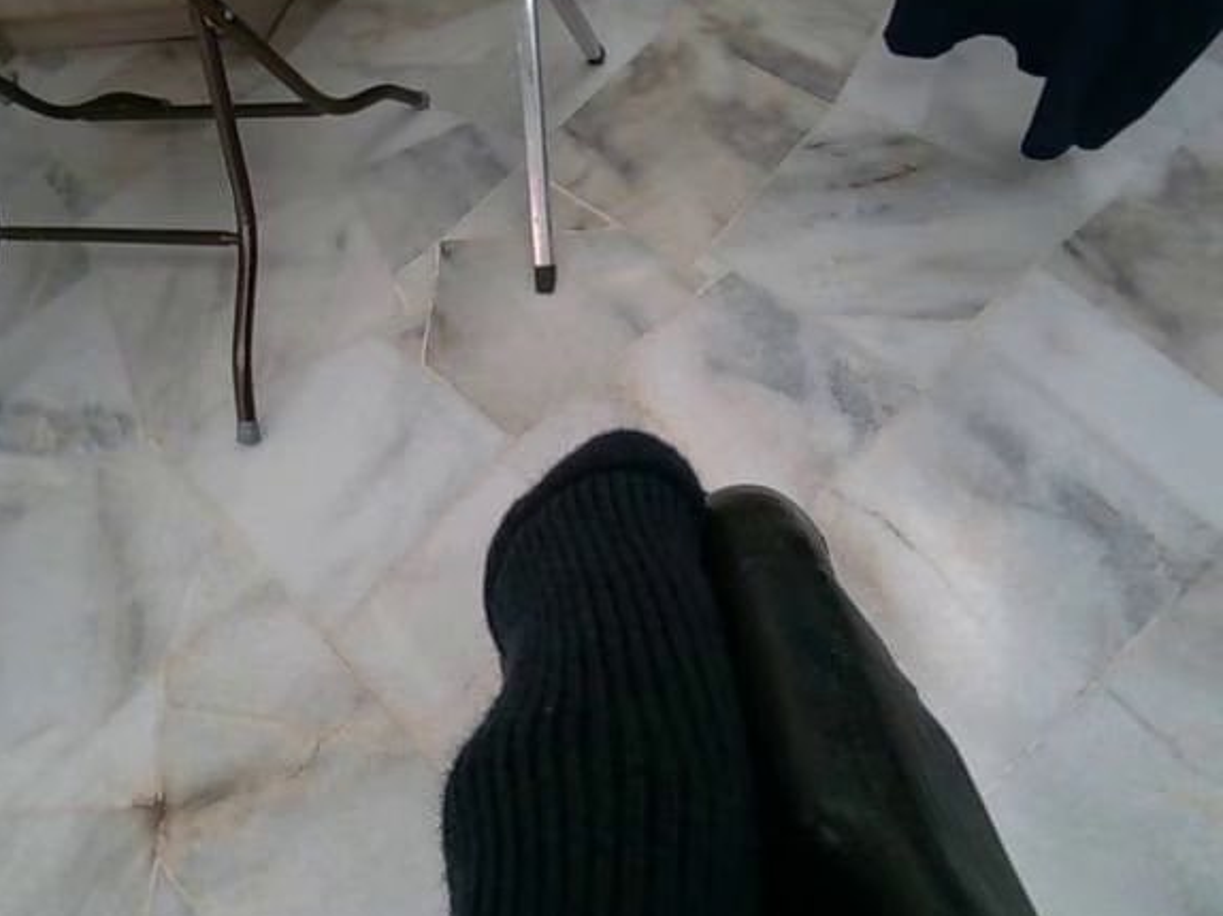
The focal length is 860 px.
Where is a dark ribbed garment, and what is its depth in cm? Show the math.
Pixel: (638, 687)
Opposite edges: (487, 717), (740, 713)
Apparent size = √((740 - 487)² + (717 - 713)²) = 253 px
Real size ≈ 1.9 cm
Depth = focal length × real size / apparent size = 860 × 1.9 / 253 = 6.5 cm
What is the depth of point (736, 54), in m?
1.190
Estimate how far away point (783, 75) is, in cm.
114.9
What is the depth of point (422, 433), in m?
0.946
